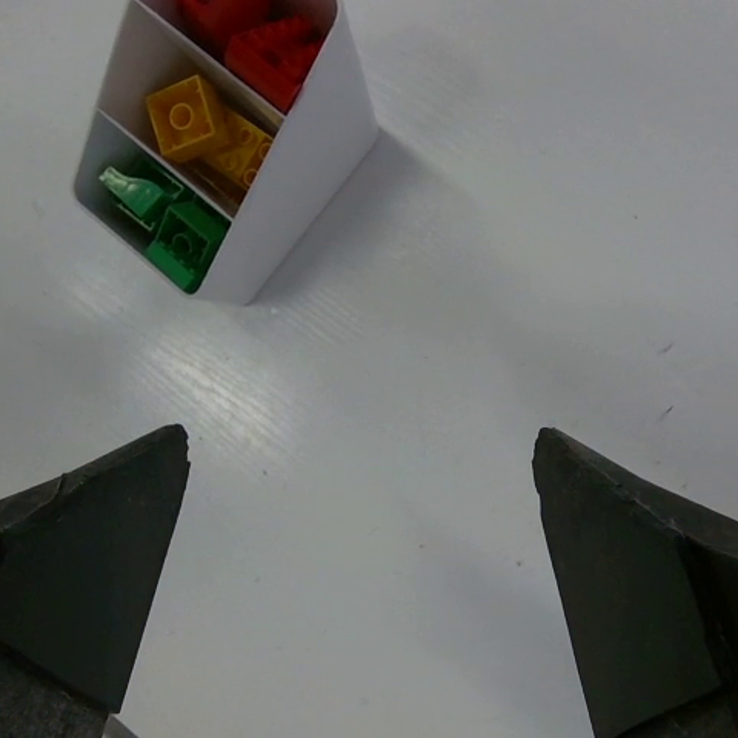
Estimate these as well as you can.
Question: To move the yellow smiley-face brick seen at column 188, row 116 away from the middle of the image, do I slide it right or left?
Answer: Left.

Question: To move the yellow smiley-face brick seen at column 188, row 116 away from the middle of the image, do I slide it left or right?
Answer: Left.

